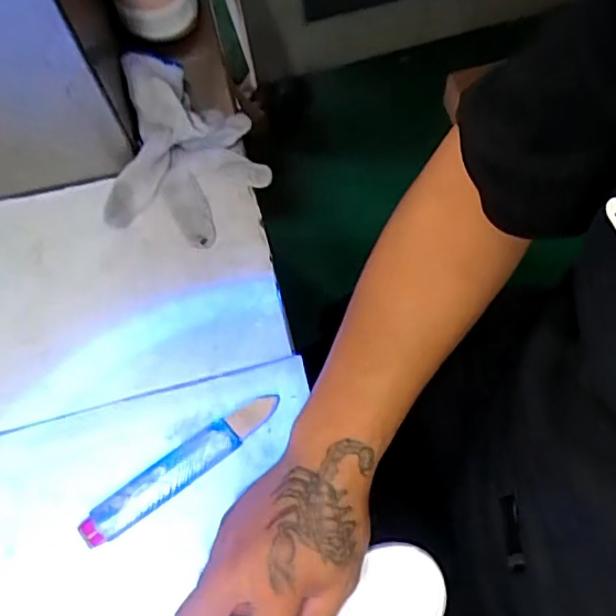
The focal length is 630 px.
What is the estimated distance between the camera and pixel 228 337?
1.672 feet

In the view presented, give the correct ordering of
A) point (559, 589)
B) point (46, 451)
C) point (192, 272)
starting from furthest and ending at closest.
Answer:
point (192, 272), point (46, 451), point (559, 589)

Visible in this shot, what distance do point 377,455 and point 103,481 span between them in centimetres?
21.8

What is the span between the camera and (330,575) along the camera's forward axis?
0.360 m

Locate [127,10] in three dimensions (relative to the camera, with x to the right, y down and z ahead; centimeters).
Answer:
(-15.2, -25.2, 58.2)

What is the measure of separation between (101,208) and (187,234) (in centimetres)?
7.1

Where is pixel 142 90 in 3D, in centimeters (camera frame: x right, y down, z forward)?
(-13.5, -17.7, 55.5)

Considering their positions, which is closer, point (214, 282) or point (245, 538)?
point (245, 538)

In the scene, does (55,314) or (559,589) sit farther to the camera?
(55,314)

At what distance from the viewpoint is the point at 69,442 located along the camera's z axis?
0.484m

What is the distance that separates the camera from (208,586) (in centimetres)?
36.2

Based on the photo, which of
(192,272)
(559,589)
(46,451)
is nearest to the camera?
(559,589)

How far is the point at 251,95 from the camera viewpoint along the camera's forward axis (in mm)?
1374

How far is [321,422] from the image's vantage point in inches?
15.43

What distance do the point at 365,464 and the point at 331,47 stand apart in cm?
115.3

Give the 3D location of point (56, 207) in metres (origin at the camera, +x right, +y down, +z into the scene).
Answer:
(-0.205, -0.080, 0.550)

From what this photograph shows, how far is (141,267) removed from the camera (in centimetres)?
53.4

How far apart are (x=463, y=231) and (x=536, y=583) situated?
0.733 feet

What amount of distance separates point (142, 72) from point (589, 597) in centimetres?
51.6

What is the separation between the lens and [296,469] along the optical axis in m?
0.384

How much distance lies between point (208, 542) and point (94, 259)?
24.5cm

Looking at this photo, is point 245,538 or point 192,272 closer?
point 245,538

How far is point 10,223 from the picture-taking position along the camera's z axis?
547 mm
